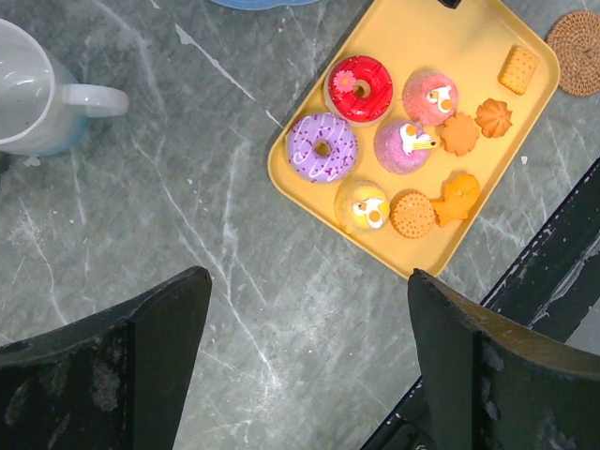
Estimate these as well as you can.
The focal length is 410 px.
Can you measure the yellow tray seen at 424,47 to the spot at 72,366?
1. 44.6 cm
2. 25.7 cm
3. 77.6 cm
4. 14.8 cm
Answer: 1
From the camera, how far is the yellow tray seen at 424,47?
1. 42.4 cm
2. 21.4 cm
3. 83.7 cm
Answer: 1
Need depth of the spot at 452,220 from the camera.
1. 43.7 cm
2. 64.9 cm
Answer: 1
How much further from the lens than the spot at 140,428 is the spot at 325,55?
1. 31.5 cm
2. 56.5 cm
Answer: 1
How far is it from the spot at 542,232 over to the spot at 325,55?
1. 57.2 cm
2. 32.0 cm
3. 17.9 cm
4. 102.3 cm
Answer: 2
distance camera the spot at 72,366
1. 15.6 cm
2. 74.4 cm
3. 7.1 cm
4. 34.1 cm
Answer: 3
